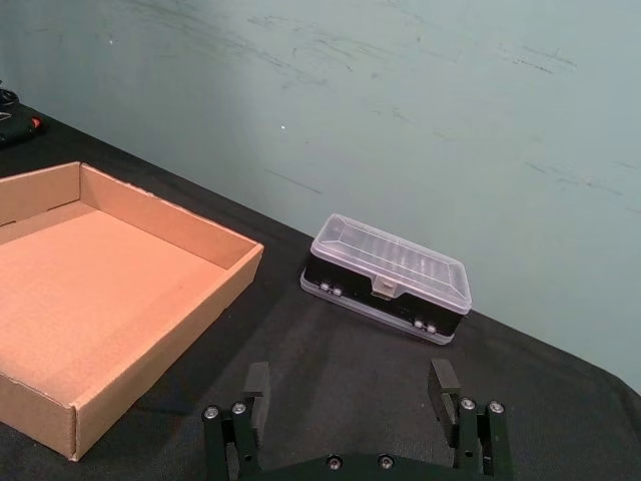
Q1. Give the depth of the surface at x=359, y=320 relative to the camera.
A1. About 36.8 centimeters.

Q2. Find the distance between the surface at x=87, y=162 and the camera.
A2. Estimated at 46.4 centimeters.

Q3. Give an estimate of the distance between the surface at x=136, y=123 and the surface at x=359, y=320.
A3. approx 71.0 centimeters

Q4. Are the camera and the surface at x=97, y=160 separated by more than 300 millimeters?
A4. yes

